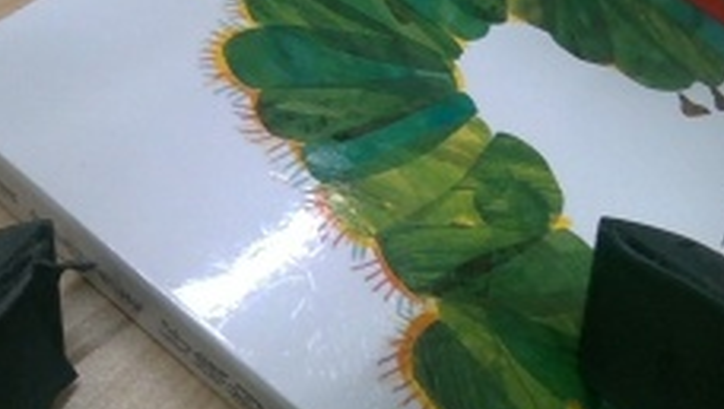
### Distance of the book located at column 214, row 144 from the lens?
~9.6 cm

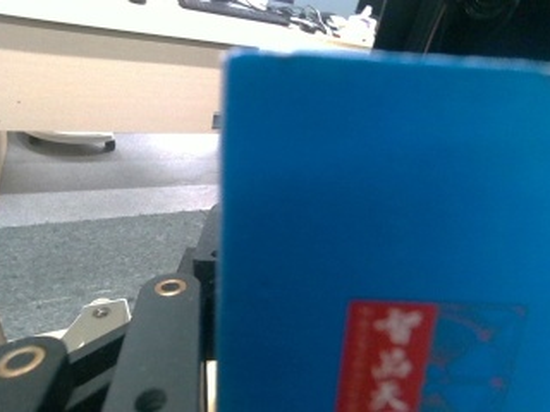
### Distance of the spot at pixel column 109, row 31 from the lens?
~111.8 cm

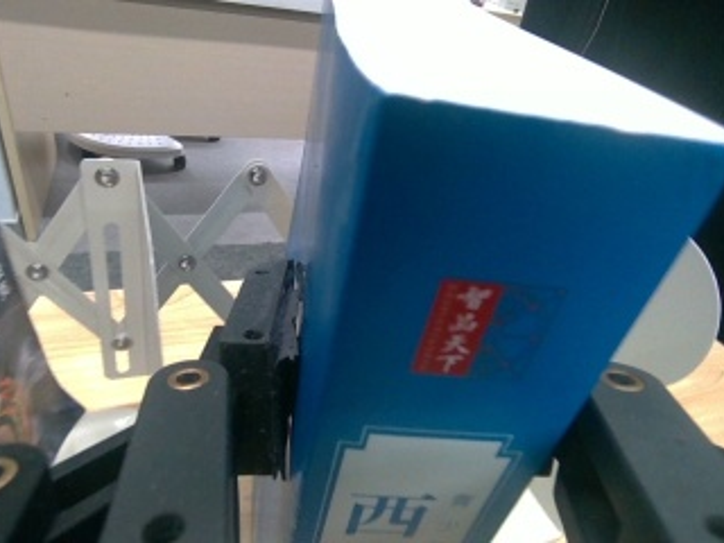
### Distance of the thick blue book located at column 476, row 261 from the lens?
~5.1 cm

